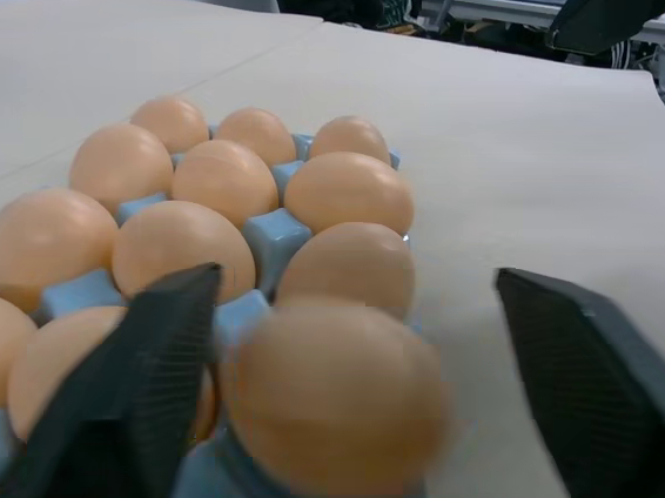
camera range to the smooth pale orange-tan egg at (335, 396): 3.3in.
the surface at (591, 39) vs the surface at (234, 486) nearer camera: The surface at (234, 486).
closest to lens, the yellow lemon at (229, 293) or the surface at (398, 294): Yellow lemon not found.
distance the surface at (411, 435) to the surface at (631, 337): 1.6in.
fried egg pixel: Not visible.
